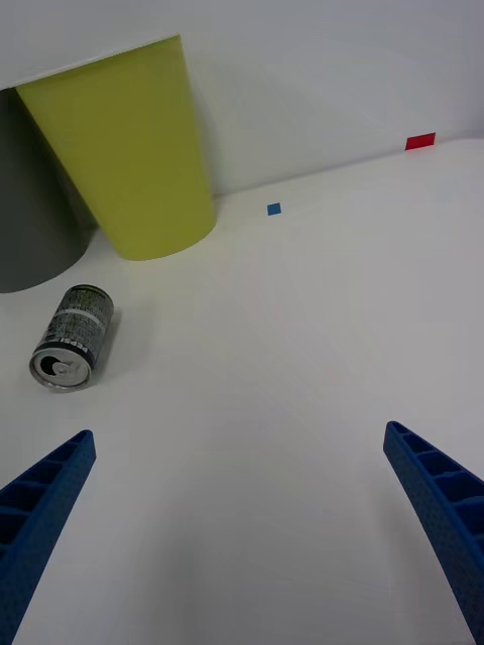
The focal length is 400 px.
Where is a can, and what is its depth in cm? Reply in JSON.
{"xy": [72, 337], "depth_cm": 34.5}
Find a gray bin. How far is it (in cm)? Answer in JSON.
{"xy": [30, 212], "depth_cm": 50.9}
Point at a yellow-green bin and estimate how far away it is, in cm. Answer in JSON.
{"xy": [132, 162], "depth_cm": 44.5}
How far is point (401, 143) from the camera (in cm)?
62.0
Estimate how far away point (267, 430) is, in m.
0.28
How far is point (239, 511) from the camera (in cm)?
23.8
